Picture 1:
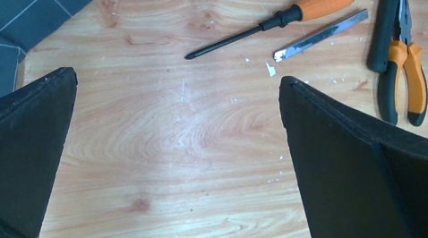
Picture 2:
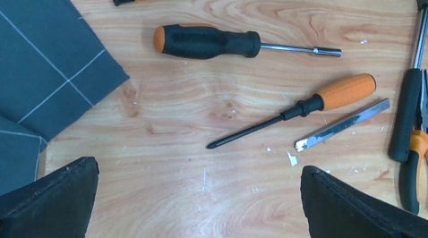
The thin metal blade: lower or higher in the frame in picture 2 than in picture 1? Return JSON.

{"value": "lower"}

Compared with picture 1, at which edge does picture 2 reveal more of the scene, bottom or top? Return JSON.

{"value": "top"}

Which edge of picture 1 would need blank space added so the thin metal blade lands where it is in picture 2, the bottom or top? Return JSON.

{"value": "top"}

